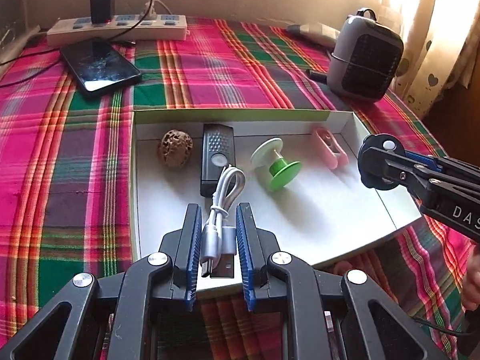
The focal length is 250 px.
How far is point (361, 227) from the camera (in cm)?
19.2
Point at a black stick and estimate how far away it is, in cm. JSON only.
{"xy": [217, 156], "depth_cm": 19.2}
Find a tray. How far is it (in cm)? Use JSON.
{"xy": [338, 116], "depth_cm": 25.7}
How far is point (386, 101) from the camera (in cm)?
39.5
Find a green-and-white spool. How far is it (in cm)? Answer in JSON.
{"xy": [275, 165], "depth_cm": 19.6}
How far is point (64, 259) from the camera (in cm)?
13.6
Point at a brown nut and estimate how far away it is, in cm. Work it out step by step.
Pixel: (175, 148)
Edges: (168, 167), (181, 130)
Size in pixels = √((181 − 168)² + (167 − 130)²) = 39 px
Real size ≈ 3.1 cm
Depth = focal length × real size / size in pixels = 250 × 3.1 / 39 = 19.9 cm
